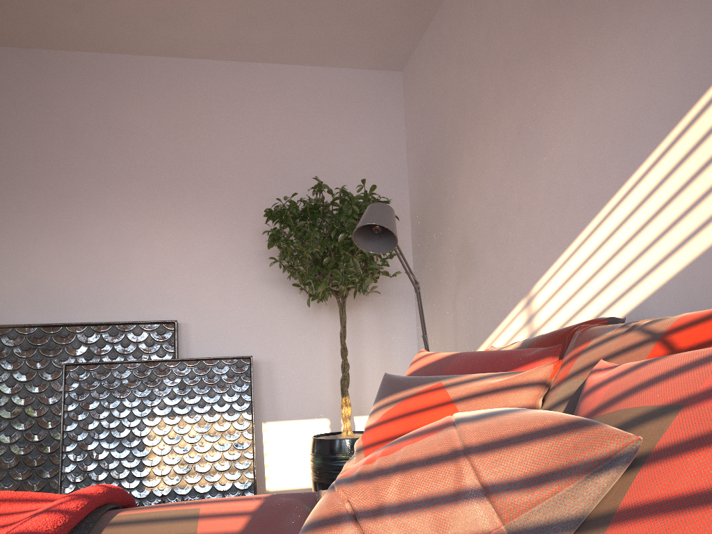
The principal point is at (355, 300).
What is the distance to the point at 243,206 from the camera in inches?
152

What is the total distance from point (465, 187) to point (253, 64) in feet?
5.74

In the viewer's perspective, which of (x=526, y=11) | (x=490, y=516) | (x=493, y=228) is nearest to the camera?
(x=490, y=516)

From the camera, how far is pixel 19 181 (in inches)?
142

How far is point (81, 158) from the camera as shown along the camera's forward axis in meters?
3.69

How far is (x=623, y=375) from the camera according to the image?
1125mm

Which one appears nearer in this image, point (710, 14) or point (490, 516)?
point (490, 516)

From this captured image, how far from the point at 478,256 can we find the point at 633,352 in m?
1.67

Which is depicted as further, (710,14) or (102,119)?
(102,119)

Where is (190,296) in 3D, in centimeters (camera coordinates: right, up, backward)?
(-100, 3, -373)

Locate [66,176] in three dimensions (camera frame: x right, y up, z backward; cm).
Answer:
(-172, 74, -366)

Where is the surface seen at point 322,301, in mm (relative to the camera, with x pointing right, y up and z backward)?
(-202, -3, -3683)

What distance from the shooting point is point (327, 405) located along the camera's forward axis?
12.5 feet

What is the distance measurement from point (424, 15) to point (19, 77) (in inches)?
95.3

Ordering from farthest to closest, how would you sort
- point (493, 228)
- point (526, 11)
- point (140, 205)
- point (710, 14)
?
point (140, 205) > point (493, 228) > point (526, 11) > point (710, 14)

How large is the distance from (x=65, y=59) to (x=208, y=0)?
1.07m

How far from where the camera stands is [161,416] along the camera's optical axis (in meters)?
3.42

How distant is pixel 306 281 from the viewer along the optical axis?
3382mm

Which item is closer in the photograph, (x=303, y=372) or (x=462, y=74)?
(x=462, y=74)

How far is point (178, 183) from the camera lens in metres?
3.79

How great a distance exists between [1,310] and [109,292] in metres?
0.59

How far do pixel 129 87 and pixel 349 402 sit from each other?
92.7 inches

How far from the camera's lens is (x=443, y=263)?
3.51m
